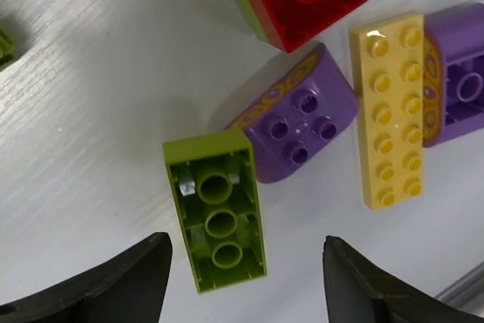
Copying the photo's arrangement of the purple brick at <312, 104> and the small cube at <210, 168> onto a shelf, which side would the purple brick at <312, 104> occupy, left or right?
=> right
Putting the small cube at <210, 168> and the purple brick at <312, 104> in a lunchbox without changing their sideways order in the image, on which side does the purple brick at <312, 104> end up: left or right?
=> right
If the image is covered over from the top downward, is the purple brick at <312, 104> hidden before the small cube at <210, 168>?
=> yes
